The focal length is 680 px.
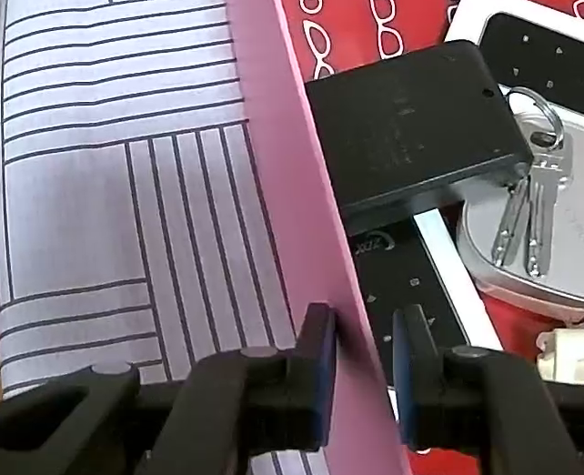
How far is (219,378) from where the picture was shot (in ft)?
0.32

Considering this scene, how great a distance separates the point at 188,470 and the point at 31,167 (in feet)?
0.76

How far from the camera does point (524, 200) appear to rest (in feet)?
0.80

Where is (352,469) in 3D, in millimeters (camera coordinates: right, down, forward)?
(16, 67, 186)

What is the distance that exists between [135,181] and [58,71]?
2.74 inches

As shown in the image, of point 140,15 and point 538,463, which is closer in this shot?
point 538,463

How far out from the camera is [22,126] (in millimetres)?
280

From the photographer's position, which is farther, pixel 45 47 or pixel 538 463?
pixel 45 47

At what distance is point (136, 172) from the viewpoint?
275mm

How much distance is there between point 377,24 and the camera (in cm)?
29.1

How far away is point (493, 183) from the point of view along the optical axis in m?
0.24

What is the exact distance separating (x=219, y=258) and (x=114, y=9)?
0.14 metres

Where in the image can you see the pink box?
(261, 56)

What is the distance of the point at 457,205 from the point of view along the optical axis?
262 millimetres

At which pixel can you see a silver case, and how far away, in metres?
[579,229], 0.238 metres

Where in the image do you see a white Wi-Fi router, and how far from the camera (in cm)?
[570,67], 27.3 cm

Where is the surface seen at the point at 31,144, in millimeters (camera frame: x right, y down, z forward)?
(-114, -38, 277)

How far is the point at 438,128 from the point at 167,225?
0.11 meters

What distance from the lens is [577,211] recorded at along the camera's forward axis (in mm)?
241

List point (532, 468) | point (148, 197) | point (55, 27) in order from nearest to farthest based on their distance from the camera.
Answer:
point (532, 468) < point (148, 197) < point (55, 27)
